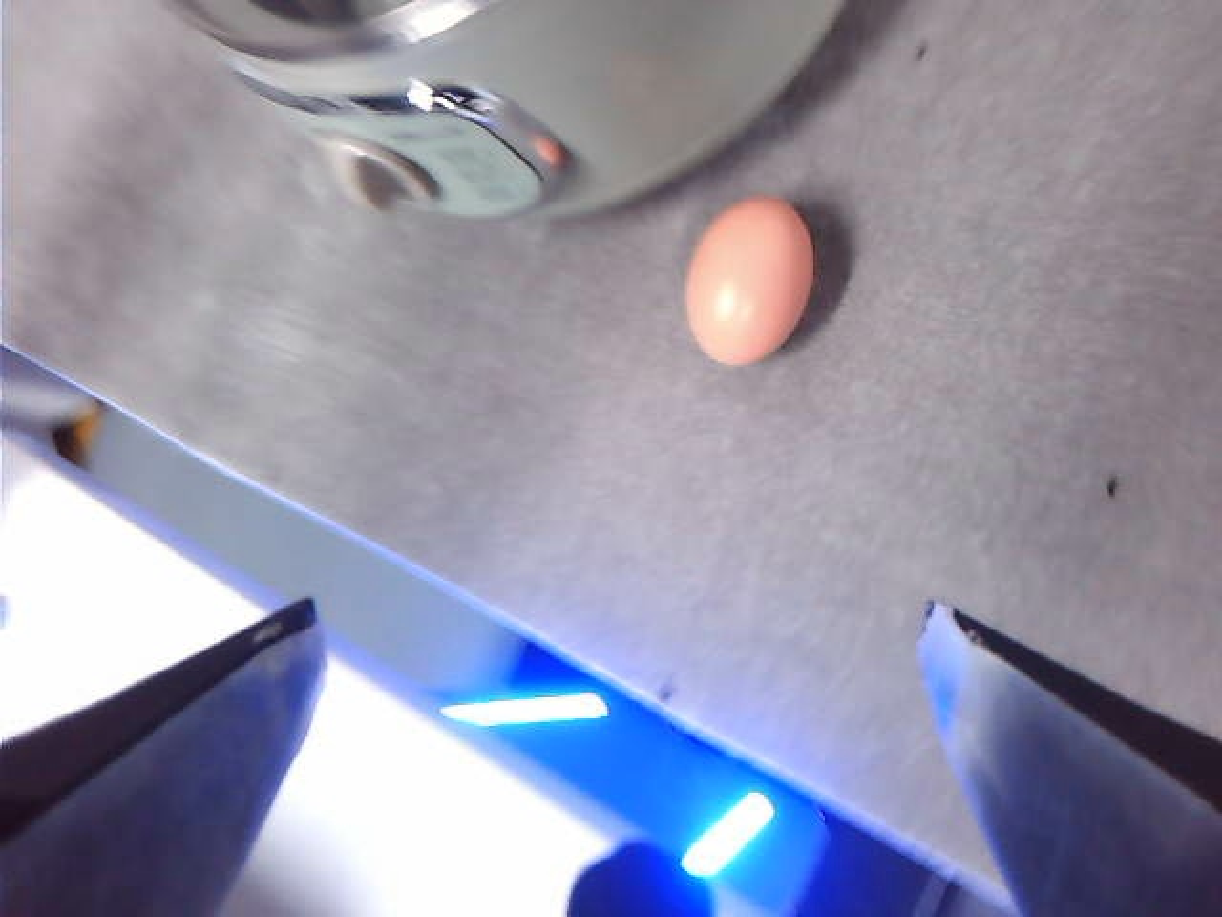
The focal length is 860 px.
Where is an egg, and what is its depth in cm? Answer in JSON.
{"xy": [753, 262], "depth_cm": 28.6}
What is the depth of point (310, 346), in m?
0.411
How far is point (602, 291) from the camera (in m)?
0.351
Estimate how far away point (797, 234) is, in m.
0.289
